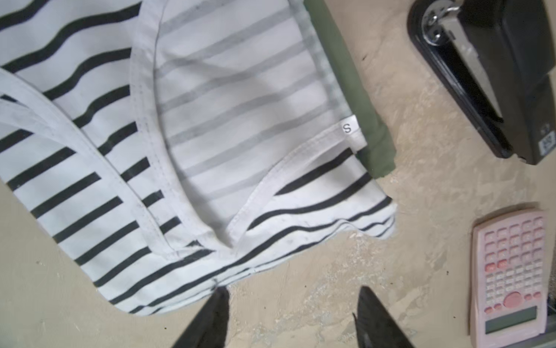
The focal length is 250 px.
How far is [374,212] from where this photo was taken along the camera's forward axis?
163 millimetres

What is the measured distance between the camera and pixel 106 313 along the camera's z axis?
0.25 meters

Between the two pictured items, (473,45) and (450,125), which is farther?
(450,125)

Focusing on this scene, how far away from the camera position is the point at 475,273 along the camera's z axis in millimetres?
253

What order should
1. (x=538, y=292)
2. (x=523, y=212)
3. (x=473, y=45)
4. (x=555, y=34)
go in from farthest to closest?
(x=538, y=292)
(x=523, y=212)
(x=555, y=34)
(x=473, y=45)

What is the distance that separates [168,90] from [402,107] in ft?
0.57

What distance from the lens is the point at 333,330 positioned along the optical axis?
277mm

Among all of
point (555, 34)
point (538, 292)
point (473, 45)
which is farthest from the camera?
point (538, 292)

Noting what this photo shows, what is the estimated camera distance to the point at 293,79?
0.15 meters

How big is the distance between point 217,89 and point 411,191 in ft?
0.62

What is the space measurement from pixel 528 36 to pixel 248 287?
0.27 meters

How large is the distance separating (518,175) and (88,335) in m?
0.43

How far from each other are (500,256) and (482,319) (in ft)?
0.24

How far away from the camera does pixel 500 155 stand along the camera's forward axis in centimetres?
21.4

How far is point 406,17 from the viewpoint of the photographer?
0.18 meters

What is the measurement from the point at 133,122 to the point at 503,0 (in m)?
0.21

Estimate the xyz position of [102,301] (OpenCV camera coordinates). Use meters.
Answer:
(-0.157, 0.107, 0.243)

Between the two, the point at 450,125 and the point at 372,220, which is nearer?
the point at 372,220

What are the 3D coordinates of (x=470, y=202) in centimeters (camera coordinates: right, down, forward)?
(18.8, 2.5, 23.5)

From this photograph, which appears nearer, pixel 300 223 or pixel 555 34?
pixel 300 223

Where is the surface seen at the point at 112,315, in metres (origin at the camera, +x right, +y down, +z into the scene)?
(-0.152, 0.121, 0.249)

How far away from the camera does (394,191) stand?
0.23m

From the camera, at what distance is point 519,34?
123mm
